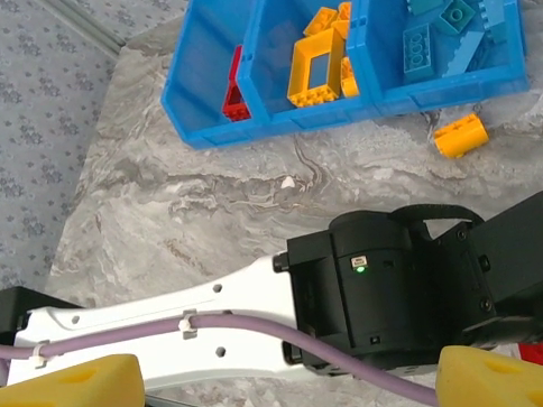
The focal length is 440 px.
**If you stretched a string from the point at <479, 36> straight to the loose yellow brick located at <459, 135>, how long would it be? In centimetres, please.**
11.9

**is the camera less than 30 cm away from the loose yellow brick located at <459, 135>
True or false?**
false

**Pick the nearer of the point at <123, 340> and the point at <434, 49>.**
point at <123, 340>

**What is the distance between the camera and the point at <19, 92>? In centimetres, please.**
88.3

